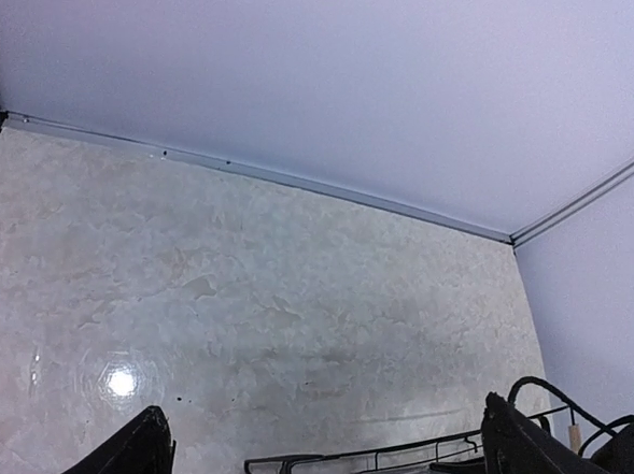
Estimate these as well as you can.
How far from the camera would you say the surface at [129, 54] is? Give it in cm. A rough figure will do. 39
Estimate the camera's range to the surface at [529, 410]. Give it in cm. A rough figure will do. 67
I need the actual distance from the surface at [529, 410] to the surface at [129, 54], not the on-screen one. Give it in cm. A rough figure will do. 94
